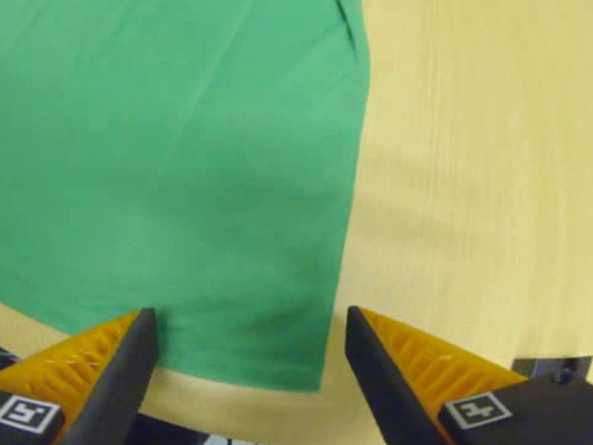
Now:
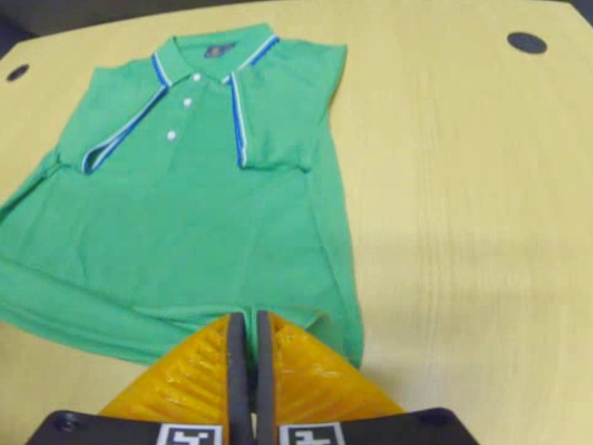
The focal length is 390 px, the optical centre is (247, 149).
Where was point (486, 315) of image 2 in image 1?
[488, 79]
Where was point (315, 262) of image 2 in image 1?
[327, 1]
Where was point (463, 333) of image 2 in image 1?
[469, 86]
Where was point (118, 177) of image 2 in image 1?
out of view
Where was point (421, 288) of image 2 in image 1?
[427, 41]
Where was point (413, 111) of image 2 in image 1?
out of view
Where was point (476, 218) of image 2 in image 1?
[473, 15]
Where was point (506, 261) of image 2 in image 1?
[501, 50]
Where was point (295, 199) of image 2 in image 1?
out of view
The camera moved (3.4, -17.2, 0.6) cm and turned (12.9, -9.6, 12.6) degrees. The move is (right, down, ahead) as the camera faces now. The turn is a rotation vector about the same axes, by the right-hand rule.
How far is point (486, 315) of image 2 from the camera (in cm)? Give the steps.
Same point in image 1: (488, 79)
Lens distortion: too large to triangulate
Estimated depth ≈ 20.5 cm
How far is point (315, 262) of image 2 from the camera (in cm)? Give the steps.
Same point in image 1: (327, 1)
Lens distortion: too large to triangulate
Estimated depth ≈ 27.0 cm
